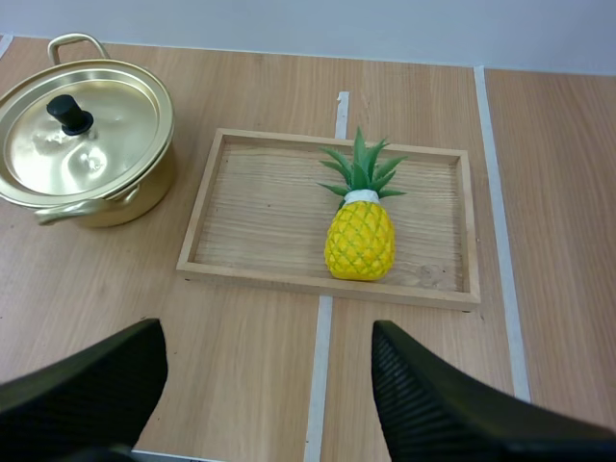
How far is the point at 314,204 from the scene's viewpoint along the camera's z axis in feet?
1.21

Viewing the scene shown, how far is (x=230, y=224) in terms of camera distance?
361mm

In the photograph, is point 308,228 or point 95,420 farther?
point 308,228

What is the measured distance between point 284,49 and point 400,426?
1.559 feet

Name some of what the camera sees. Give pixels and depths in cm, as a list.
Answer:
- pot (88, 144): 32.0 cm
- pineapple (361, 240): 29.0 cm
- tray (258, 224): 36.0 cm

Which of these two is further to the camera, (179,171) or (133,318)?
(179,171)

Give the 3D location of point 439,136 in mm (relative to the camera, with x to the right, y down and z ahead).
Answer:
(142, -109, 414)

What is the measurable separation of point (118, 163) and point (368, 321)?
0.833ft

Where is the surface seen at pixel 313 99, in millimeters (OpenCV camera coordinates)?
(3, -158, 440)

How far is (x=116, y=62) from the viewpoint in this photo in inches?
14.31

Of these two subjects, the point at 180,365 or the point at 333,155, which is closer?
the point at 180,365

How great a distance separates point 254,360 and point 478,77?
41.3 centimetres

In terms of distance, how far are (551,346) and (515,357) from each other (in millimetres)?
34

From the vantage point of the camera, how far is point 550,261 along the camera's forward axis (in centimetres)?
34.9

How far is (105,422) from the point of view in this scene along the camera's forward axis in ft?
0.28

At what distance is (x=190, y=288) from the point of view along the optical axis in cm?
34.2

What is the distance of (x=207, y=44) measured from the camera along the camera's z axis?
1.556 ft

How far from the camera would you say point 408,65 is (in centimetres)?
46.2
